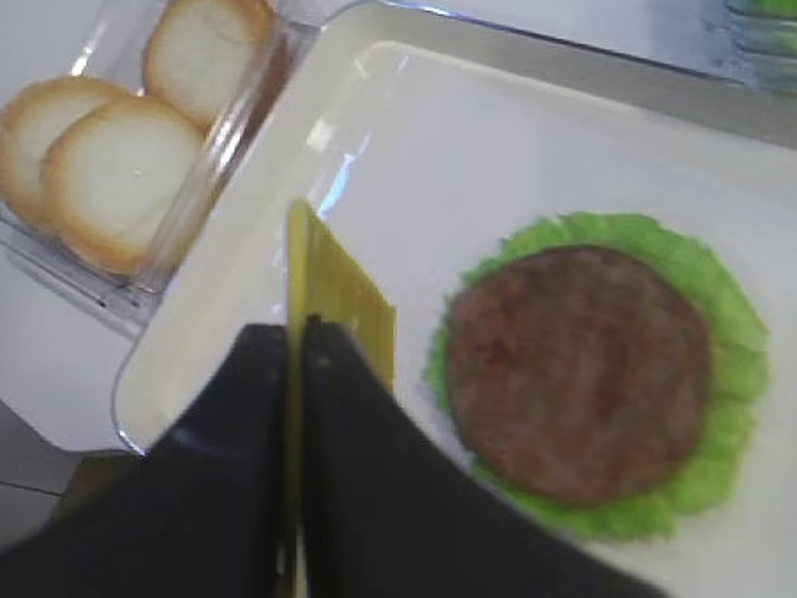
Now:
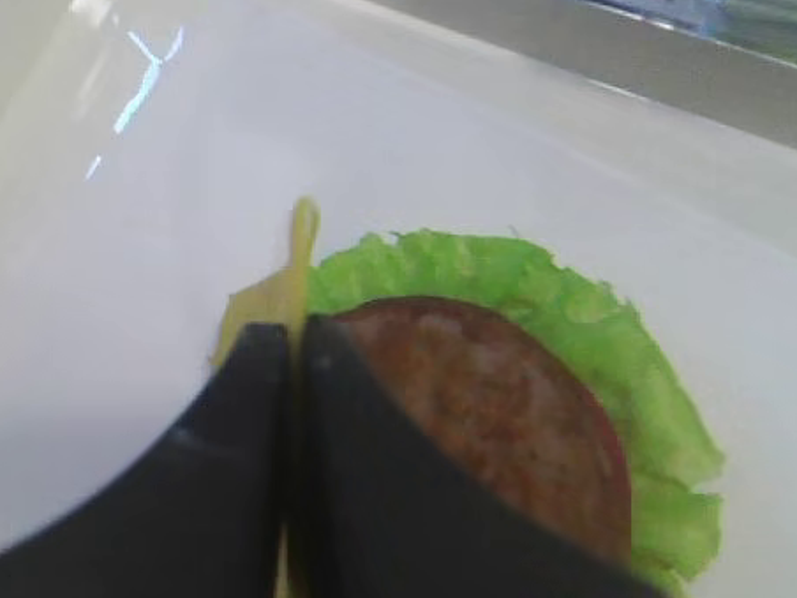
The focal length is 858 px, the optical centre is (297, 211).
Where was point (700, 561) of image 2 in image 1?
[758, 392]
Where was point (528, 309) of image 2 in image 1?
[645, 254]
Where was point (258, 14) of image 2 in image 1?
[460, 90]
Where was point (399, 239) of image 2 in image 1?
[562, 219]
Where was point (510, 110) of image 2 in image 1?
[633, 141]
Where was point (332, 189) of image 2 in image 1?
[515, 197]
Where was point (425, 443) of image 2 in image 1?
on the gripper
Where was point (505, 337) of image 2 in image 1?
[627, 262]
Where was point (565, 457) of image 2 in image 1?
[663, 323]
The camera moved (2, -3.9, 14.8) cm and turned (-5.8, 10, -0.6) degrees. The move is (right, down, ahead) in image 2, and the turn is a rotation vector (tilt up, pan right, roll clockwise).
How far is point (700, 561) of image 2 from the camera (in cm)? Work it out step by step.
In image 1: (758, 392)
Lens distortion: small
Corrected for the turn = (758, 392) rotated by (5.8, -10, 0.6) degrees = (573, 297)
Shift in y = 297 − 561 = -264 px
Pixels from centre = 297 − 211 = 86 px
Depth = (focal length × move down − pixels from centre × move ahead) ÷ shift = (858 × (-3.9) − 86 × 14.8) ÷ (-264) = (-3346.2 − 1272.8) ÷ (-264) = -4619 ÷ (-264) = 17.5 cm
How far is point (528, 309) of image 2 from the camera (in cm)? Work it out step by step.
In image 1: (645, 254)
Lens distortion: small
Corrected for the turn = (645, 254) rotated by (5.8, -10, 0.6) degrees = (480, 170)
Shift in y = 170 − 309 = -139 px
Pixels from centre = 170 − 211 = -41 px
Depth = (focal length × move down − pixels from centre × move ahead) ÷ shift = (858 × (-3.9) − (-41) × 14.8) ÷ (-139) = (-3346.2 − (-606.8)) ÷ (-139) = -2739.4 ÷ (-139) = 19.7 cm
